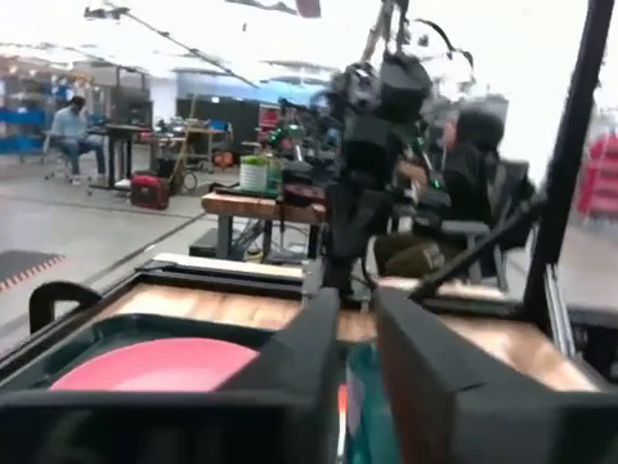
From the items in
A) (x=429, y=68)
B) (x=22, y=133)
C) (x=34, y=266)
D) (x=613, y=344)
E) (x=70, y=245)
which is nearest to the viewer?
(x=429, y=68)

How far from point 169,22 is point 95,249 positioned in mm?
3434

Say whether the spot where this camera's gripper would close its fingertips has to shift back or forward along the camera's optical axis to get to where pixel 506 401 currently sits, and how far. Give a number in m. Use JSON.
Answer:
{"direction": "back", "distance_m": 0.061}

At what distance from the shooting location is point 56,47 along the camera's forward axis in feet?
17.803

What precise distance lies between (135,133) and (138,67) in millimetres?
871

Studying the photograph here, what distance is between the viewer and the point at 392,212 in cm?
45.2

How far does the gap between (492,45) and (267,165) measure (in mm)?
3881

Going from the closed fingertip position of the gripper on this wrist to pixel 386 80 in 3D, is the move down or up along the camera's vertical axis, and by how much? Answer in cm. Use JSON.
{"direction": "up", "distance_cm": 18.3}

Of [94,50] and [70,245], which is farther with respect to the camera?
[94,50]

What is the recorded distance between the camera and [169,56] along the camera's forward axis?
566.0 centimetres

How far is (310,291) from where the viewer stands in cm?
77.3

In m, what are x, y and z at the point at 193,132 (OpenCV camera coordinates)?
(-1.594, -1.386, 5.847)

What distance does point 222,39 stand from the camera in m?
5.642

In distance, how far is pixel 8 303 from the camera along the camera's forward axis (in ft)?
8.611

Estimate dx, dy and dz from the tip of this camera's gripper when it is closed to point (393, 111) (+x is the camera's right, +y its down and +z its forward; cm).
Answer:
(7.9, -15.2, 34.5)

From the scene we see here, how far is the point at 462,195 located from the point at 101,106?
17.654 feet

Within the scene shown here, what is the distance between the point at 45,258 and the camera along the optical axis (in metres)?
3.448

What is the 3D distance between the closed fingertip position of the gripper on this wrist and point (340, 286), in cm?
66.2

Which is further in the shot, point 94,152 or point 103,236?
point 94,152

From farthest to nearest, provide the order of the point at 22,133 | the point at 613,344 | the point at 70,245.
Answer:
the point at 22,133 → the point at 70,245 → the point at 613,344

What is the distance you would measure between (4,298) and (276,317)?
2.760 metres

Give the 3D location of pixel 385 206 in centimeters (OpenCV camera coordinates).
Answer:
(8.2, -2.7, 44.2)

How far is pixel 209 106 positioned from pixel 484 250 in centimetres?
562.7

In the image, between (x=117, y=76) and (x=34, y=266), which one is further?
(x=117, y=76)

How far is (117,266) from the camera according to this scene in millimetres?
3461

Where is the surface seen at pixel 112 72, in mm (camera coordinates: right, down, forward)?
(-2618, -2125, 5633)

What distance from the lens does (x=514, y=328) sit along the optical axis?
0.738 m
